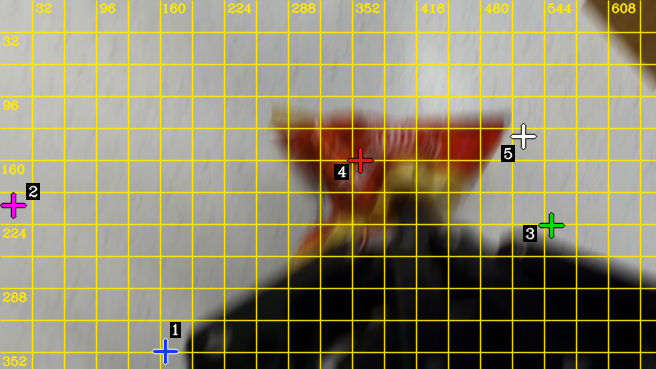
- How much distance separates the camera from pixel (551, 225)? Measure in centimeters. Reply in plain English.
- Relative to the camera, pixel (551, 225) sits at a depth of 25.2 cm.
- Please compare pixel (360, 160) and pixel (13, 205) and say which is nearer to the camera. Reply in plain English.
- Between pixel (360, 160) and pixel (13, 205), the one more in the foreground is pixel (360, 160).
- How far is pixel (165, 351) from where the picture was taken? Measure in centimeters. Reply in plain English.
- The camera sees pixel (165, 351) at a depth of 25.6 cm.
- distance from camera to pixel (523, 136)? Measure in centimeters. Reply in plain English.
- Pixel (523, 136) lies at roughly 24.2 cm from the camera.
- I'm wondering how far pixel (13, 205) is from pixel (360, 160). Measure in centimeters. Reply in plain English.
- Straight-line distance, pixel (360, 160) to pixel (13, 205): 21.0 cm.
